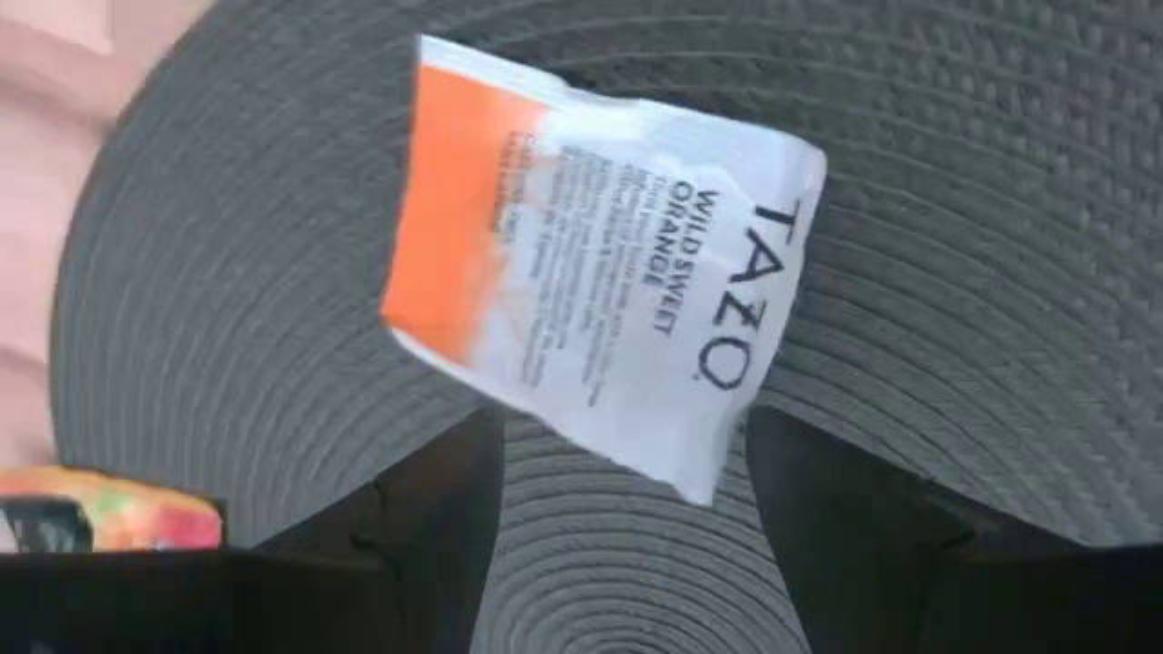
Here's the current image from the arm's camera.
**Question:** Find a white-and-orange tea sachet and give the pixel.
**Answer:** x=600, y=273

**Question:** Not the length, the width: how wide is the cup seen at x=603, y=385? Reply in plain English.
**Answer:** No cup in view, so I can't say.

